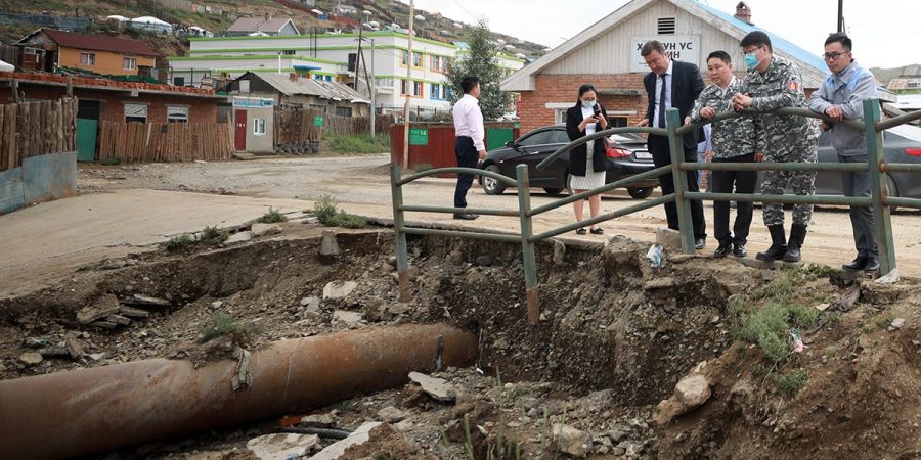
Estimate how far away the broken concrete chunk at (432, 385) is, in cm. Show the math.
Endpoints: (408, 377), (457, 395)
Physical span ≈ 40.7 cm
Span in pixels = √((457 - 408)² + (395 - 377)²) = 52 px
Focal length ≈ 930 px
Distance from the camera = focal length × physical span / span in pixels = 930 × 40.7 / 52 = 727.9 cm
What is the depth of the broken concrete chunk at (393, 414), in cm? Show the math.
Endpoints: (378, 410), (405, 418)
Physical span ≈ 21.3 cm
Span in pixels = √((405 - 378)² + (418 - 410)²) = 28 px
Distance from the camera = focal length × physical span / span in pixels = 930 × 21.3 / 28 = 707.5 cm
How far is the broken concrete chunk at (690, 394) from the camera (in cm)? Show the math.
Endpoints: (678, 401), (708, 379)
Physical span ≈ 20.7 cm
Span in pixels = √((708 - 678)² + (401 - 379)²) = 37 px
Distance from the camera = focal length × physical span / span in pixels = 930 × 20.7 / 37 = 520.3 cm
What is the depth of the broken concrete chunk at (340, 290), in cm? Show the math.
Endpoints: (323, 288), (355, 288)
Physical span ≈ 30.2 cm
Span in pixels = 355 - 323 = 32 px
Distance from the camera = focal length × physical span / span in pixels = 930 × 30.2 / 32 = 877.7 cm
